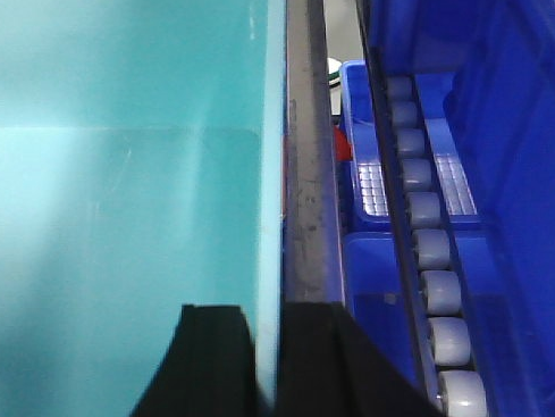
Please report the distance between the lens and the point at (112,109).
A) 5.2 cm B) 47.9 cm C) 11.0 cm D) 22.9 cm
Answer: D)
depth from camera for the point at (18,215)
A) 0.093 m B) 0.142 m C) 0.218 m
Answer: C)
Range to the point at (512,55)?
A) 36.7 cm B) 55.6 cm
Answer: A)
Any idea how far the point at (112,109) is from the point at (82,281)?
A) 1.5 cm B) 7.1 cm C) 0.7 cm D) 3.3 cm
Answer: B)
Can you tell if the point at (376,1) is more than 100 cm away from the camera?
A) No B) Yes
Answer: A)
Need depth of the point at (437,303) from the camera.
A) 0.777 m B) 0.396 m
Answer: B)
